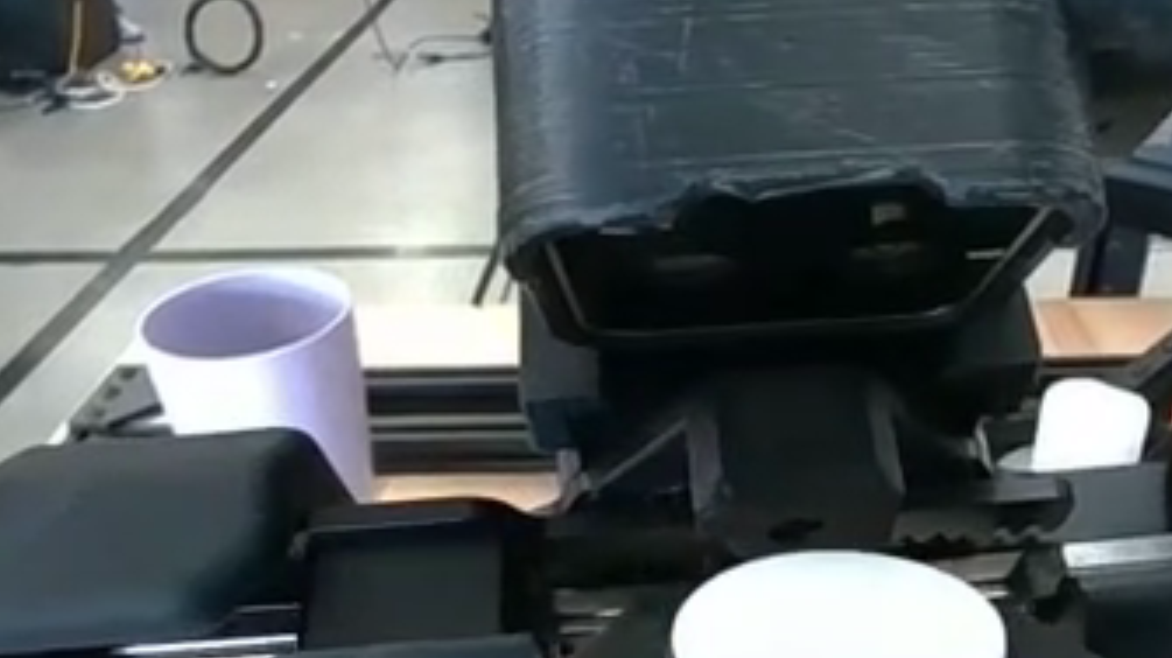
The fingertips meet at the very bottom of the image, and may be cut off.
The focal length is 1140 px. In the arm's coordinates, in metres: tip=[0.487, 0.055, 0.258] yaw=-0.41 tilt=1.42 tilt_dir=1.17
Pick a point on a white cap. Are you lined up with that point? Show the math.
White cap: at (841, 649)
Spot straight below the gripper: (828, 652)
Error right in the picture ≈ 0.000 m
Error up in the picture ≈ -0.015 m
Picture right, in the arm's axes = (cos(yaw), sin(yaw)) = (cos(-0.41), sin(-0.41)) = (0.917, -0.399)
Picture up, in the arm's axes = (-sin(yaw), cos(yaw)) = (0.399, 0.917)
Move = error right * picture right + error up * picture up = 0.000 * (0.917, -0.399) + (-0.015) * (0.399, 0.917) = (-0.006, -0.014) m
New position = tip + move = (0.487, 0.055) + (-0.006, -0.014) = (0.481, 0.041) m
Length of the move = sqrt((-0.006)^2 + (-0.014)^2) = 0.015 m
Lined up (within 0.02 m)? 0.015 < 0.02, so yes
